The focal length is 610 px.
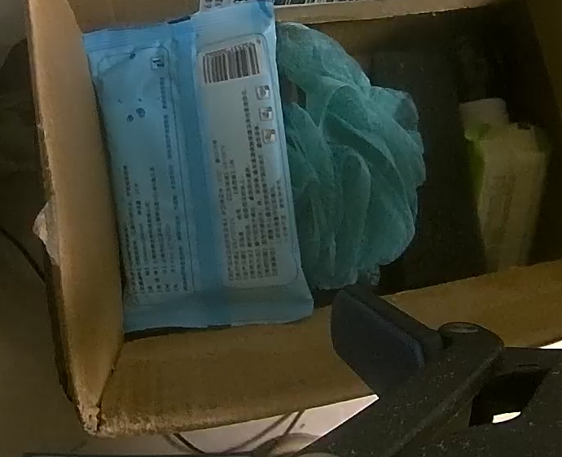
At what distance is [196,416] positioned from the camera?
175 mm

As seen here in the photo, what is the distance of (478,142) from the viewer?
0.302m

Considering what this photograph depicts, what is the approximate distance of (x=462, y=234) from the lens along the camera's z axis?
29.8 cm

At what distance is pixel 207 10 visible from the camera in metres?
0.232

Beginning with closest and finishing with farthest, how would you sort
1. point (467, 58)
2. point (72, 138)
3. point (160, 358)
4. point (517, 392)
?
point (517, 392) → point (72, 138) → point (160, 358) → point (467, 58)

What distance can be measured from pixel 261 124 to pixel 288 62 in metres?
0.036

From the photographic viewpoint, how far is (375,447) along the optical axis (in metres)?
0.073

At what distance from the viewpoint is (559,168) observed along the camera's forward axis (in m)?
0.303

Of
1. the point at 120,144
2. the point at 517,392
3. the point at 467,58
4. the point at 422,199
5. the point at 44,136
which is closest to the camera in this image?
the point at 517,392

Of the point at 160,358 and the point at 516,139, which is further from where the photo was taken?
the point at 516,139

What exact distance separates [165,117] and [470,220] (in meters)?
0.164

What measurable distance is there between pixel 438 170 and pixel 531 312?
0.097m

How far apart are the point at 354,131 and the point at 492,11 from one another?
5.47 inches

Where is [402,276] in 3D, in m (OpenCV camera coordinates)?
(0.058, 0.023, 0.281)

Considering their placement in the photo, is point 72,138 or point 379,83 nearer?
point 72,138

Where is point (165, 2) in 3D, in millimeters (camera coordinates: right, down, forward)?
(-44, -91, 228)

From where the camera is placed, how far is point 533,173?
1.017ft

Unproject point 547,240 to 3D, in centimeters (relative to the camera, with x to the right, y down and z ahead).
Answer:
(15.3, 1.1, 32.1)

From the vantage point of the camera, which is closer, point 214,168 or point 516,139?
point 214,168

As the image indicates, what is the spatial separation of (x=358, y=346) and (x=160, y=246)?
128 mm

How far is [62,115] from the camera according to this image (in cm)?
18.4

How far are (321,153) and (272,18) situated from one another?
5.7 centimetres

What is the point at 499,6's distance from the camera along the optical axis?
1.019 feet
